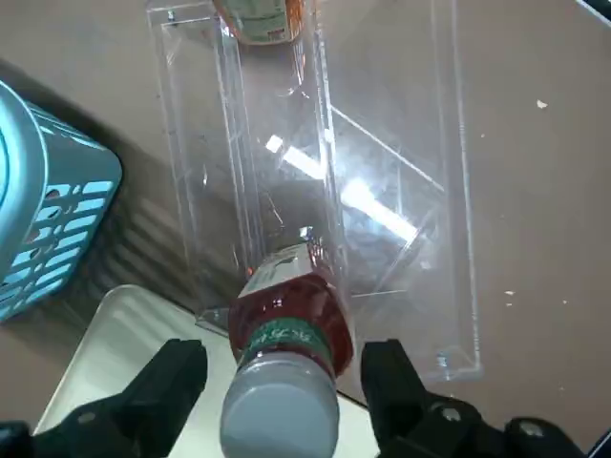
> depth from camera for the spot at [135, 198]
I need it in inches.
15.3 in
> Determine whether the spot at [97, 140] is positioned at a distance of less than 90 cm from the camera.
Yes
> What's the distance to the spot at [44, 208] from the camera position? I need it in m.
0.263 m
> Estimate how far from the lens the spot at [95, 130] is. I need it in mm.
380 mm
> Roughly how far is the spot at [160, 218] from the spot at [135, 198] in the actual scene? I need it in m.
0.034 m
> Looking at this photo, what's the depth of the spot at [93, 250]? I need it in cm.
39.6 cm
